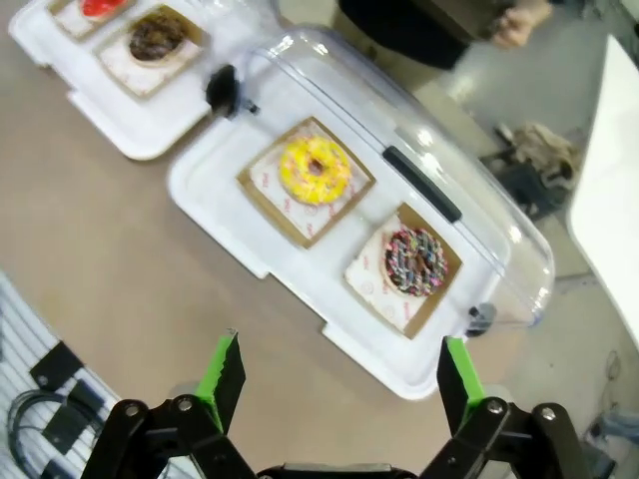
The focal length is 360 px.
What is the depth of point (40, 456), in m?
0.438
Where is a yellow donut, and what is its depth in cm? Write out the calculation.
Location: (314, 164)
Endpoints: (280, 170), (349, 170)
Apparent size = 349 - 280 = 69 px
Physical size ≈ 9.1 cm
Distance = focal length × physical size / apparent size = 360 × 9.1 / 69 = 47.5 cm
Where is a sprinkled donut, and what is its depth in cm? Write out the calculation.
Location: (415, 266)
Endpoints: (410, 294), (420, 229)
Apparent size = √((420 - 410)² + (294 - 229)²) = 66 px
Physical size ≈ 9.0 cm
Distance = focal length × physical size / apparent size = 360 × 9.0 / 66 = 49.1 cm
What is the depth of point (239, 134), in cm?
47.2
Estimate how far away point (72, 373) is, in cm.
48.3
